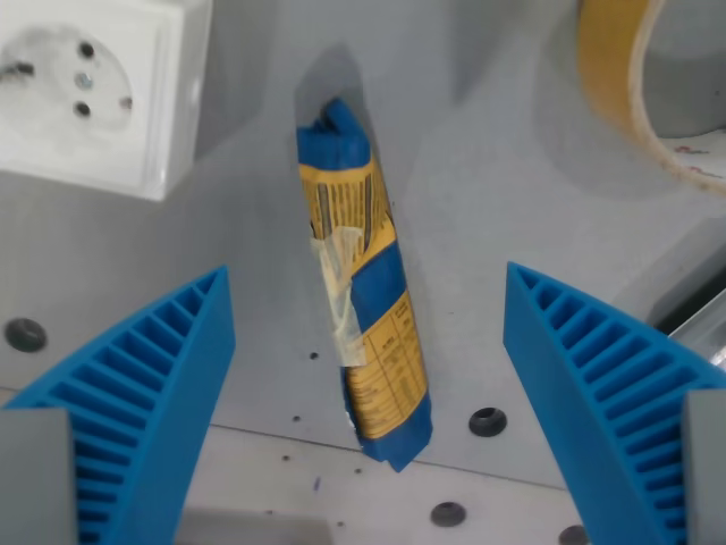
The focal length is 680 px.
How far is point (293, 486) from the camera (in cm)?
33.9
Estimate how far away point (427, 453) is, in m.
0.332
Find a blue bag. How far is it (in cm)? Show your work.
Position in the image: (359, 286)
Edges: (325, 101), (402, 469)
Size in pixels = √((402 − 325)² + (469 − 101)²) = 376 px
True size ≈ 15.4 cm
Depth = focal length × true size ÷ size in pixels = 680 × 15.4 ÷ 376 = 27.9 cm
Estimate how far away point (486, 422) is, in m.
0.325
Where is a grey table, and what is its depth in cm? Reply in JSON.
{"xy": [477, 204], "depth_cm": 27.4}
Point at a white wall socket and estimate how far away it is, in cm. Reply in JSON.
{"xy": [91, 85], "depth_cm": 21.7}
